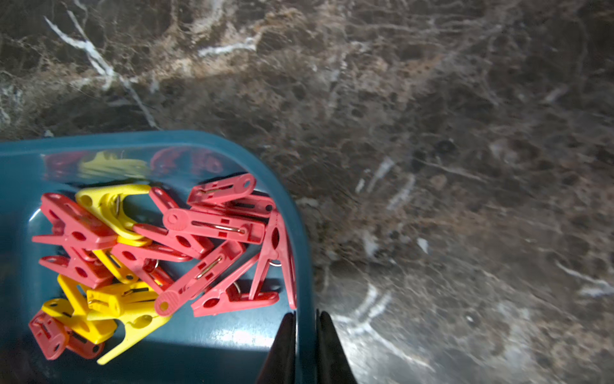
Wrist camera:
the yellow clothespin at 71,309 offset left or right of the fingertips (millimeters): left 171
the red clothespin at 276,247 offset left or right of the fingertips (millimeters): left 18
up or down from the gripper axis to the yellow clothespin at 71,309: down
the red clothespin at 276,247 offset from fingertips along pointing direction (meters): 0.04
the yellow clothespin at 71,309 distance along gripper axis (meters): 0.04
